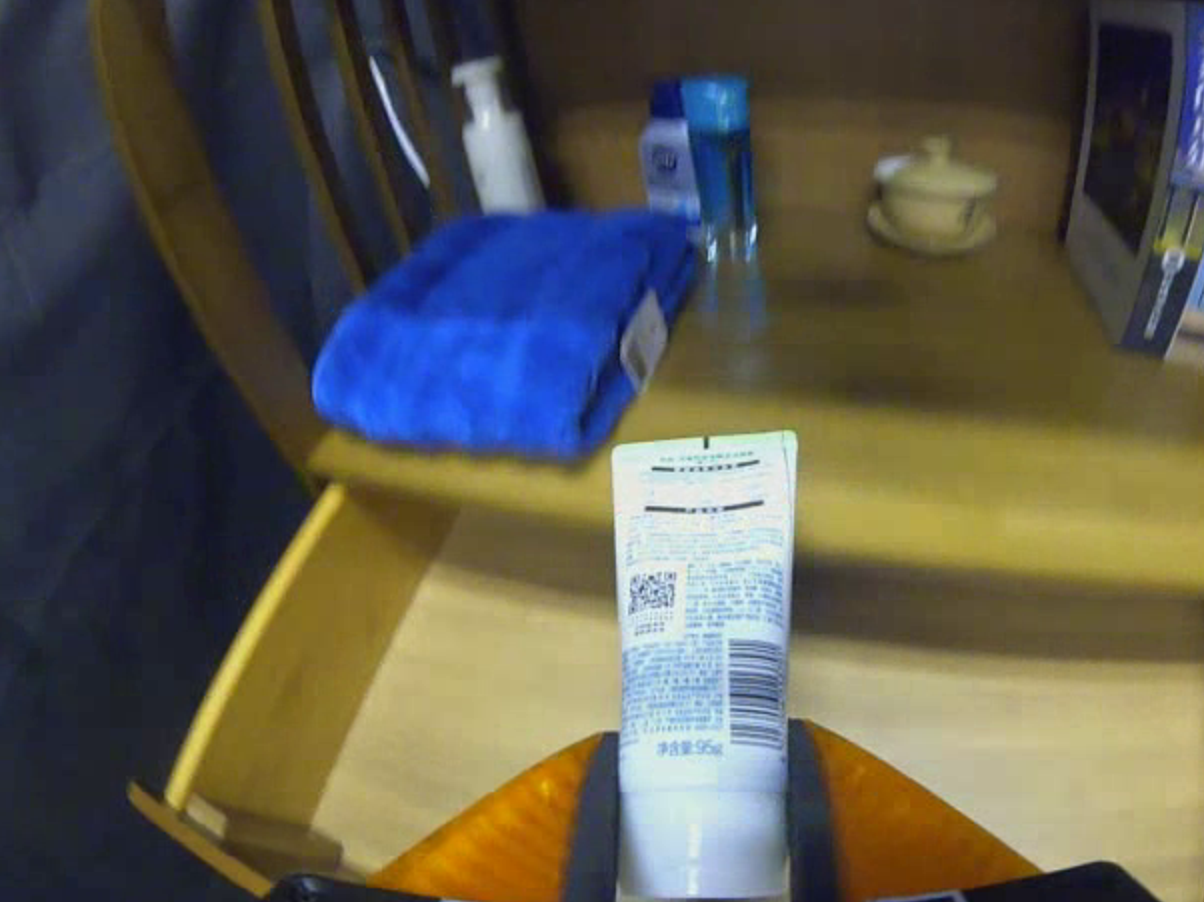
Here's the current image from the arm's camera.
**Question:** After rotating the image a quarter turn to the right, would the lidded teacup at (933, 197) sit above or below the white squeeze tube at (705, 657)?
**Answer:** below

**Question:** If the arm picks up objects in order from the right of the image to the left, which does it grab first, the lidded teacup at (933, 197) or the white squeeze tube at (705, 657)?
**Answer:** the lidded teacup

